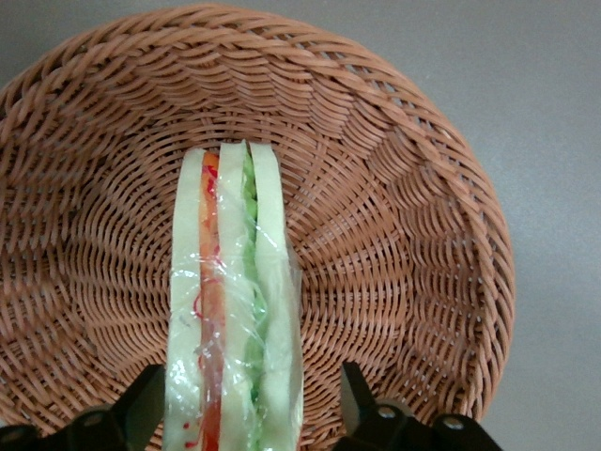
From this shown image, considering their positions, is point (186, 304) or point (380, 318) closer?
point (186, 304)

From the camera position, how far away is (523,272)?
0.228m

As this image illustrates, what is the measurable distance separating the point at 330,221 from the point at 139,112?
0.389 ft

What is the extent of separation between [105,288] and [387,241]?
0.178 meters

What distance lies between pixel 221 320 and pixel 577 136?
21.7 centimetres

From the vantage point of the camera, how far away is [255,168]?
17.2cm

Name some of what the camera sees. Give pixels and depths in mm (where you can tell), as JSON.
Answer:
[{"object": "clear-wrapped triangular sandwich", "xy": [233, 311]}, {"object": "round reddish-brown wicker basket", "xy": [404, 235], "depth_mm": 210}]

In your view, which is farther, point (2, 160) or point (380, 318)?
point (380, 318)

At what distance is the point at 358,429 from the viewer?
0.101 metres

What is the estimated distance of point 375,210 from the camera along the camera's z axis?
0.679 ft

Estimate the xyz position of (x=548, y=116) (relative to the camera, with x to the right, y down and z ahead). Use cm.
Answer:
(13.8, -6.4, 20.4)

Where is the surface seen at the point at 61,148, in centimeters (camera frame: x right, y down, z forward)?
(-12.6, -4.2, 18.9)

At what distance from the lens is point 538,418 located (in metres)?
0.254

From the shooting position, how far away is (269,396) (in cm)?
13.5

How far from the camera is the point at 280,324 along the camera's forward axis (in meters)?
0.147

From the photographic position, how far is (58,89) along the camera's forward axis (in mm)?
165

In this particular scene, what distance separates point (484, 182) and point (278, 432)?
5.19 inches

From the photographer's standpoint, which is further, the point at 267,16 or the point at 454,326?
the point at 454,326
